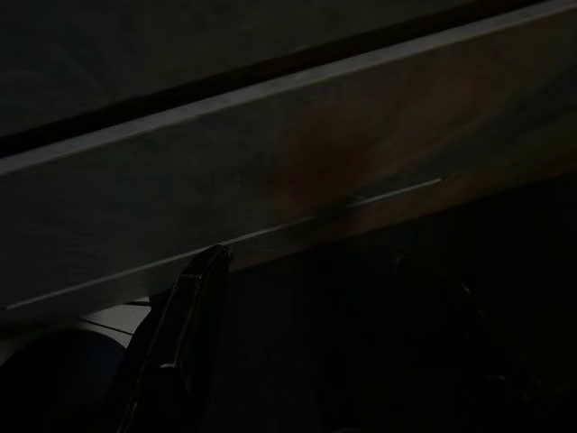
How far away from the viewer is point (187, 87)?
121 mm

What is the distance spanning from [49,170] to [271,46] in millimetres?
98

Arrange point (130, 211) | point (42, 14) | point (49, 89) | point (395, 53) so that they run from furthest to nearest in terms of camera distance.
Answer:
point (130, 211) > point (395, 53) > point (49, 89) > point (42, 14)

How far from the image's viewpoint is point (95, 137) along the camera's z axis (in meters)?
0.13

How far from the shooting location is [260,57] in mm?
118

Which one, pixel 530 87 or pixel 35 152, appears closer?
pixel 35 152

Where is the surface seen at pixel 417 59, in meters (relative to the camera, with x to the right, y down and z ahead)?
(0.050, -0.062, 0.144)

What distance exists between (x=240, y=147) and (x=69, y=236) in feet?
0.42

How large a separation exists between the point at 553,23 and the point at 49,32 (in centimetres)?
17.9

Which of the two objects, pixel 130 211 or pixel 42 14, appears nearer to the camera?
pixel 42 14

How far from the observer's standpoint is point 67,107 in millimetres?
112

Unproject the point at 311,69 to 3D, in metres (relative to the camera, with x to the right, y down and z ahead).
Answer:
(0.007, -0.053, 0.133)

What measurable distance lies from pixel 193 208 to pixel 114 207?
0.172 ft

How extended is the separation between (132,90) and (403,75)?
0.349 feet

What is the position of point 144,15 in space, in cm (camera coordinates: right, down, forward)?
(-3.7, -4.9, 9.0)

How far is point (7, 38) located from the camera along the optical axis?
0.08m

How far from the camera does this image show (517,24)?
5.58 inches

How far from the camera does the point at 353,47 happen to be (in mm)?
129

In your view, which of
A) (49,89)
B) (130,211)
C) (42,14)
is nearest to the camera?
(42,14)

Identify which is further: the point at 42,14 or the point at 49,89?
the point at 49,89

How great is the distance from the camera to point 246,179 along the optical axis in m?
0.21

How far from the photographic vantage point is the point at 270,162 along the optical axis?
200mm

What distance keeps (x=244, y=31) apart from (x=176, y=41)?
0.02 meters
